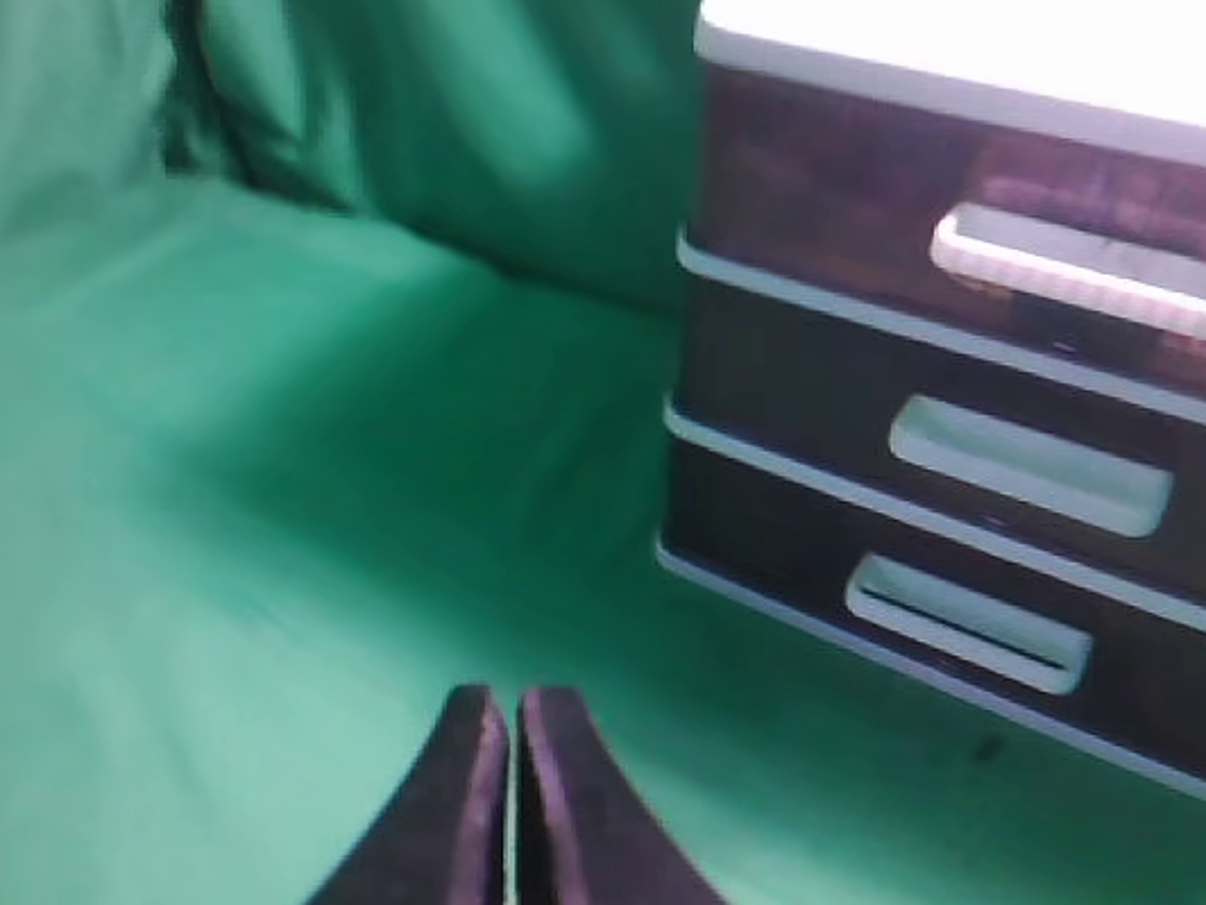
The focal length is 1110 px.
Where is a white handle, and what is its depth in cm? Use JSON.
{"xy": [1177, 293], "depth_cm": 37.2}
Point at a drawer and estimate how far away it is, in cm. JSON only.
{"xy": [1077, 665], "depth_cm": 47.8}
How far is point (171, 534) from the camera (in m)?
0.66
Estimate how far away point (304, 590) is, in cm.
61.6
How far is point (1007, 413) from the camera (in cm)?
44.7
